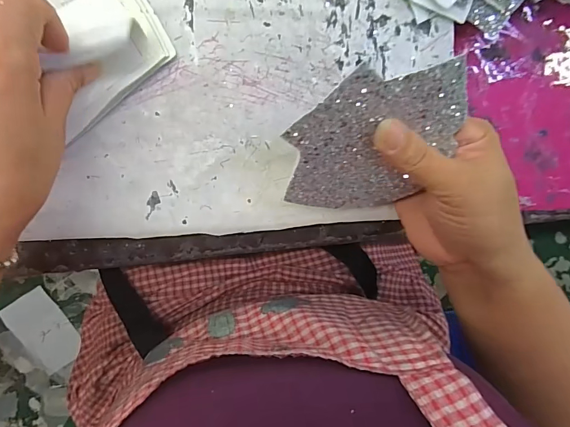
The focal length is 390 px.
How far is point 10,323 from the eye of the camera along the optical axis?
36.50 inches

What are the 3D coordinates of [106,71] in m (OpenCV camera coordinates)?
(-0.119, -0.094, 0.252)

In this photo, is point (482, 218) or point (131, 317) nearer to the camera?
point (482, 218)

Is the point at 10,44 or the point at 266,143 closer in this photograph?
the point at 10,44

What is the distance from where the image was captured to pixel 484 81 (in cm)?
34.7

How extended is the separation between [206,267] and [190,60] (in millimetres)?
244

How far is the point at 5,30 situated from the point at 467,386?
29.6 cm

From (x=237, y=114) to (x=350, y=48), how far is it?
0.319 ft

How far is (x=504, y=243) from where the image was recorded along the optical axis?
247 mm

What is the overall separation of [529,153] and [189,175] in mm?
296

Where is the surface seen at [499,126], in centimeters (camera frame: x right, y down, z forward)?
(18.4, -7.5, 35.7)

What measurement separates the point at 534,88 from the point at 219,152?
280 millimetres

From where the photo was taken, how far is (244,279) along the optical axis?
1.454ft

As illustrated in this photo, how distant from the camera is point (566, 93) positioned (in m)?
0.366

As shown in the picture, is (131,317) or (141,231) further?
(131,317)

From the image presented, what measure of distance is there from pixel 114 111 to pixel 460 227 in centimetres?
23.6

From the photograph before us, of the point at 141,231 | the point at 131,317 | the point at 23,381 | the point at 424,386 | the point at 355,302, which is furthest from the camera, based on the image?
the point at 23,381

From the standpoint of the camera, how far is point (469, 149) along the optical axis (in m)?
0.243

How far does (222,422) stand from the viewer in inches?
8.19

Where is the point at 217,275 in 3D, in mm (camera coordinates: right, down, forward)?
(-79, 72, 453)

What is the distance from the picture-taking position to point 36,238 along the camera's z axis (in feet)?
0.903

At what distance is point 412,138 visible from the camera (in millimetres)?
226

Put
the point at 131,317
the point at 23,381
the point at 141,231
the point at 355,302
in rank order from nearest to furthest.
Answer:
the point at 141,231
the point at 355,302
the point at 131,317
the point at 23,381
